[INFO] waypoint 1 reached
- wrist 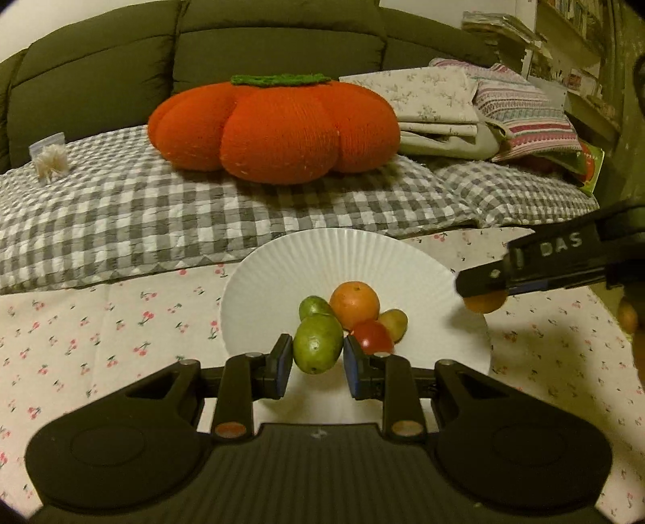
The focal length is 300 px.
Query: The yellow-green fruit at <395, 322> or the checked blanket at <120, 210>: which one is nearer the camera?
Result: yellow-green fruit
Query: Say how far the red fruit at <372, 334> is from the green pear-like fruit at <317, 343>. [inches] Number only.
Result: 3.2
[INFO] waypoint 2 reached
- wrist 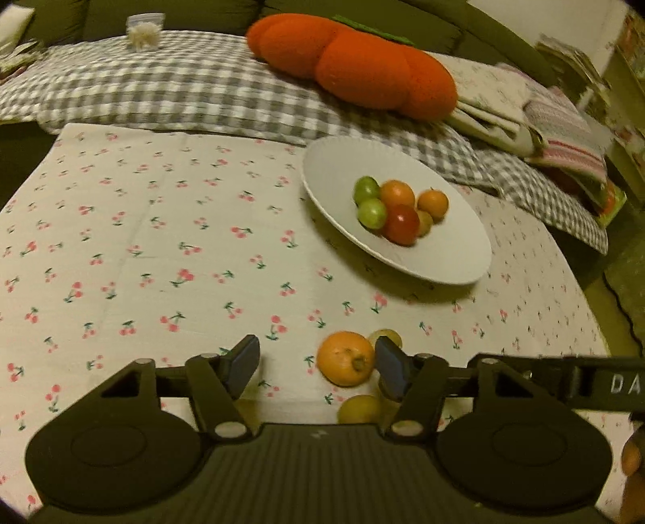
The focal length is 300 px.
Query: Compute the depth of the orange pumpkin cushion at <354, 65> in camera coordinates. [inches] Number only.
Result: 12.1
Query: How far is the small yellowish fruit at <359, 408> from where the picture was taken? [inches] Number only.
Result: 6.2
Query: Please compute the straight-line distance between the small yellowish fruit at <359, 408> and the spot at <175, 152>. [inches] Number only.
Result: 12.3
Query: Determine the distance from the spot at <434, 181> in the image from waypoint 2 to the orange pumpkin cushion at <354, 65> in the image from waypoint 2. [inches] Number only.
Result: 7.0
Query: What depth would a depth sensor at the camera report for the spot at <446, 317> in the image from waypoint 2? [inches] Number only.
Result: 9.7
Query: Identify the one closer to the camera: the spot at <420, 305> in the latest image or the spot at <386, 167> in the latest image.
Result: spot at <420, 305> in the latest image
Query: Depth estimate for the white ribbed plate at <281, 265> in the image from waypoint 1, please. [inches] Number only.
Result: 10.4
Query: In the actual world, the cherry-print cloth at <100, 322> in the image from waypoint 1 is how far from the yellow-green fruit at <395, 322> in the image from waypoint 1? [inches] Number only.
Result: 10.8
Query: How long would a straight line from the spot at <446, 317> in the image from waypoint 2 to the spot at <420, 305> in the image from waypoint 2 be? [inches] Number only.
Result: 1.1
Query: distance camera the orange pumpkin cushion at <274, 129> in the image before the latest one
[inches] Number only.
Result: 10.9
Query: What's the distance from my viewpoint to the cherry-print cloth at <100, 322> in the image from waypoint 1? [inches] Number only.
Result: 9.2
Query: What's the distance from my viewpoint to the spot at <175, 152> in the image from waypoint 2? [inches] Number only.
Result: 11.5
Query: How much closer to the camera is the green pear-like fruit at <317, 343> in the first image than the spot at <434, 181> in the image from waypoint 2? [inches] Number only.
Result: 7.7
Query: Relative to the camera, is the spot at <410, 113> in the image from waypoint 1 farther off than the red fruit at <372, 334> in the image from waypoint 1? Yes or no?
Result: Yes.
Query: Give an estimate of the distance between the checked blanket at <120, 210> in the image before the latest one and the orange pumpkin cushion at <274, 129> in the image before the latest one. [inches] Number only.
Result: 7.6
